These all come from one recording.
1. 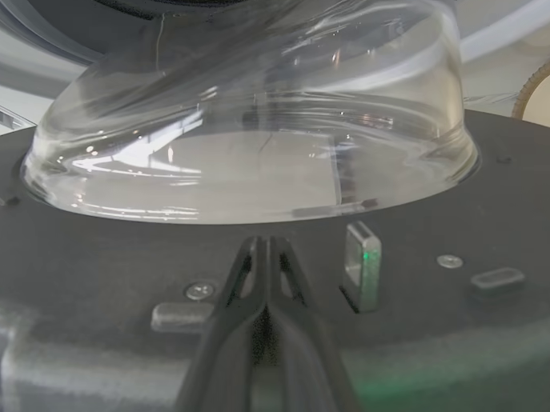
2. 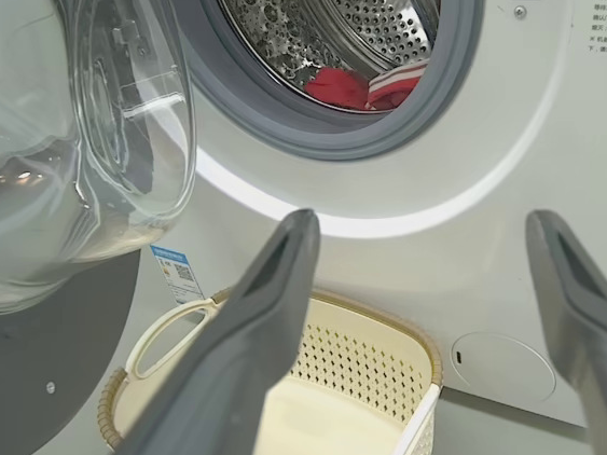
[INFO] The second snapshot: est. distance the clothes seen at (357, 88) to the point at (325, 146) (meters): 0.10
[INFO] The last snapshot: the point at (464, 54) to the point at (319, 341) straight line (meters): 0.36
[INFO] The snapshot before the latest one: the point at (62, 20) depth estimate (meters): 0.25
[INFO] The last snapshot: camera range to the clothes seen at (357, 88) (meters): 0.55
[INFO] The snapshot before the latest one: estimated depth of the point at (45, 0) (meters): 0.23
